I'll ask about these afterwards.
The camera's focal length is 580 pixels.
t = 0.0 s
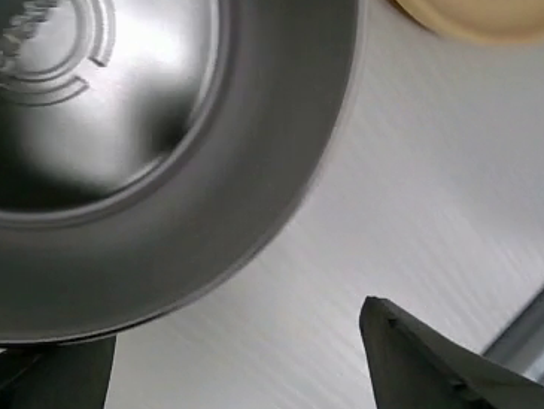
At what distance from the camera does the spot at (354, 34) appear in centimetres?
13.7 cm
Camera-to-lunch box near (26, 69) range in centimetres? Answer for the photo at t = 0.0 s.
14.3 cm
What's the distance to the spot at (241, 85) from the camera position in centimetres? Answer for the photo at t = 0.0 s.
15.8 cm
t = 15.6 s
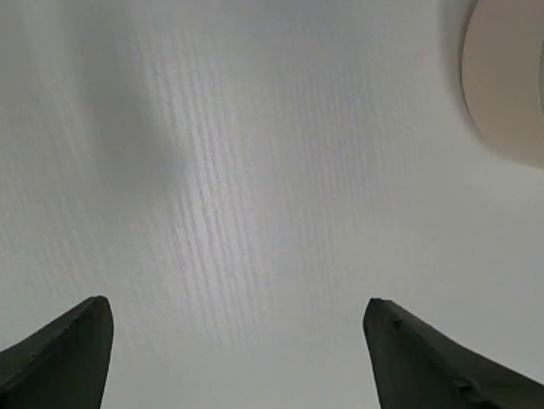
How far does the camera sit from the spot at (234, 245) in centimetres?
27.7 cm
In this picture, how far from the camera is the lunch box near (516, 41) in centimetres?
25.2 cm
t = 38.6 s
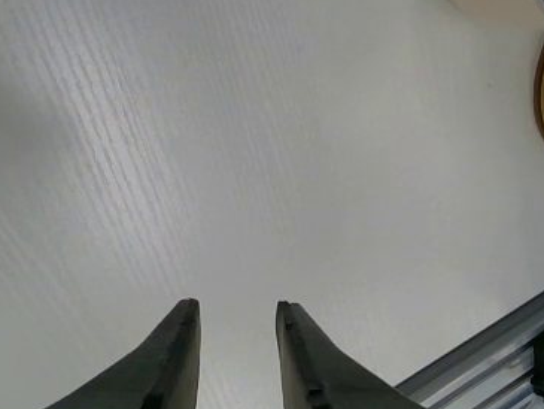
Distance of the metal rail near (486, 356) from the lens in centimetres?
41.8 cm
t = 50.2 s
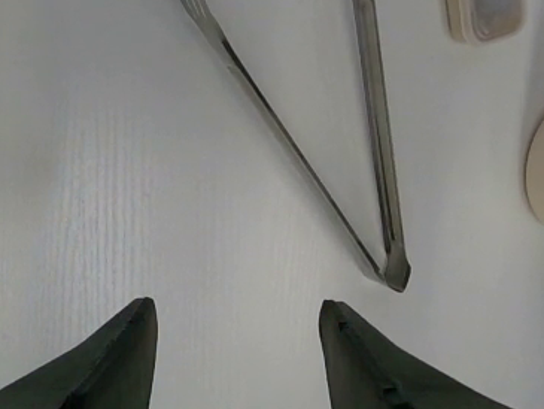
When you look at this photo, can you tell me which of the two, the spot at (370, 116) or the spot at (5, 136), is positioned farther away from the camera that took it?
the spot at (370, 116)
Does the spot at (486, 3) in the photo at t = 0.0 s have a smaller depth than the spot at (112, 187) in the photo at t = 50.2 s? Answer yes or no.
yes
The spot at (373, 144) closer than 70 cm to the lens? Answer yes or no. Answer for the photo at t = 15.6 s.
yes
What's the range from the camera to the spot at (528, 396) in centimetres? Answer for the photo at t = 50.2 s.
51.2 cm
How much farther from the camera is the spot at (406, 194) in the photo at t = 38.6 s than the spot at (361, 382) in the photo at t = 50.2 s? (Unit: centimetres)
23.2 cm
